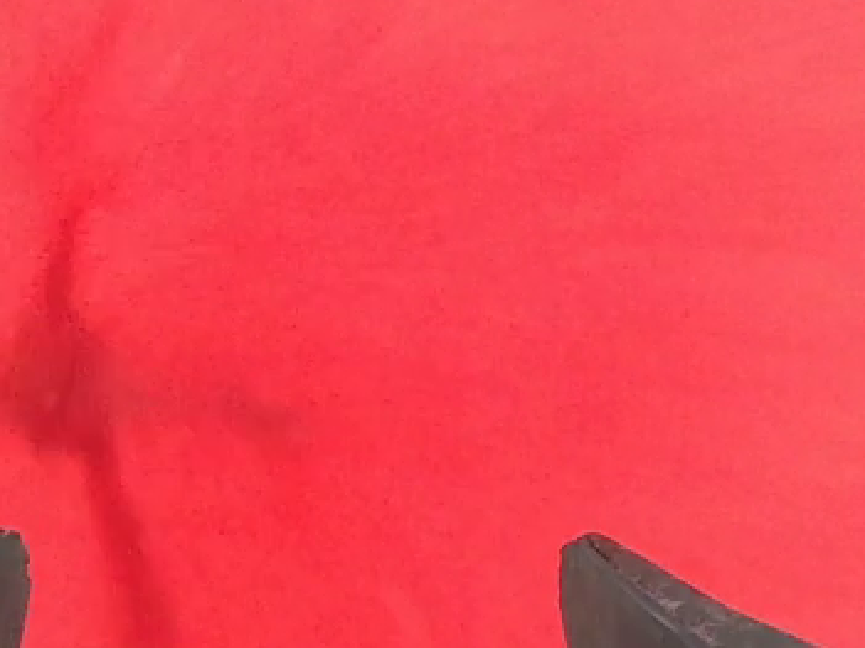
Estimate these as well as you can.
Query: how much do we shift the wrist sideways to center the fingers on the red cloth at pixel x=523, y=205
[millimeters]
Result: right: 47 millimeters
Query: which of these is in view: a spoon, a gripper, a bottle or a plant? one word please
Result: gripper
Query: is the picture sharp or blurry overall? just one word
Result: blurry
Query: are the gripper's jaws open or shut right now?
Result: open, with a wide gap
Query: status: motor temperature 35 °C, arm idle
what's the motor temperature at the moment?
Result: 35 °C
